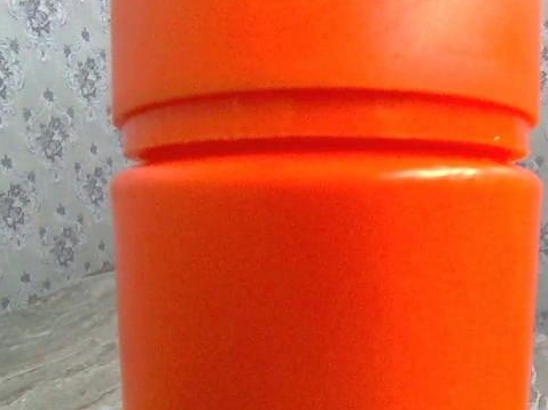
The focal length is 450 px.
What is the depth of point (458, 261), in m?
0.046
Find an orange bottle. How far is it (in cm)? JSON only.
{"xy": [327, 213], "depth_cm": 4.3}
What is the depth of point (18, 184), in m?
0.472
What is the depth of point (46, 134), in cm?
49.2
